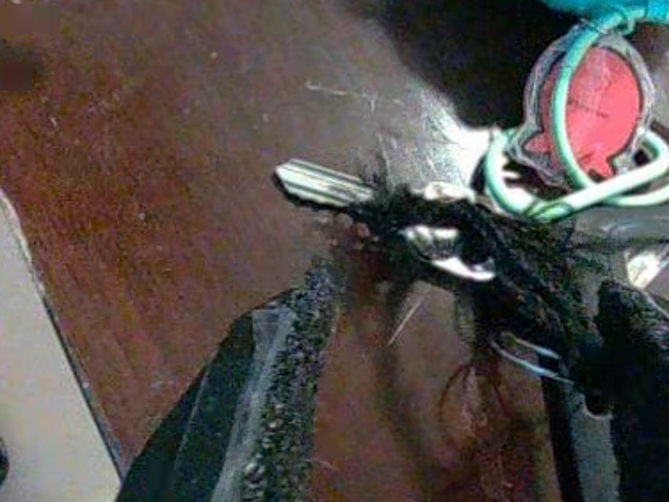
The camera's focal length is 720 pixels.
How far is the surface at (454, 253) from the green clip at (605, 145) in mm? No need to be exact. Roughly 39 mm
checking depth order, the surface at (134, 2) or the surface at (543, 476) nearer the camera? The surface at (543, 476)
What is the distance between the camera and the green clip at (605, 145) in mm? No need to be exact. Roughly 139 mm
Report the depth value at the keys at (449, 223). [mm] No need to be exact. Roughly 132 mm
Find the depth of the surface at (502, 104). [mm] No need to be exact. Roughly 148 mm
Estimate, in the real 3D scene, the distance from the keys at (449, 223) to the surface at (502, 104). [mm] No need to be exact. Roughly 34 mm
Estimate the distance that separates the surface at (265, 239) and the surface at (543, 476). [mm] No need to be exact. Roughly 67 mm
